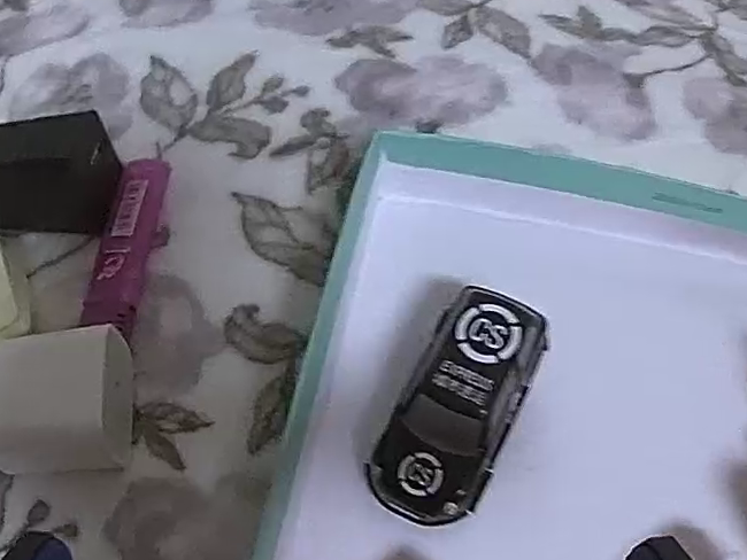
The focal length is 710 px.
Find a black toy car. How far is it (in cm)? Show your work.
Pixel: (462, 407)
Opposite edges: (406, 518), (508, 298)
Size in the image = √((508 − 406)² + (518 − 298)²) = 242 px
True size ≈ 6.9 cm
Distance = focal length × true size / size in the image = 710 × 6.9 / 242 = 20.2 cm
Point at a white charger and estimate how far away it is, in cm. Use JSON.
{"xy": [60, 402], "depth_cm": 19.7}
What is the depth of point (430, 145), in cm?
23.5
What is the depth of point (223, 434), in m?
0.218
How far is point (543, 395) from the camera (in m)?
0.217
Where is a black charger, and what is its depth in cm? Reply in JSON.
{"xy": [43, 189], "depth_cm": 23.6}
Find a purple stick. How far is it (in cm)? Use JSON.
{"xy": [129, 247], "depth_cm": 24.2}
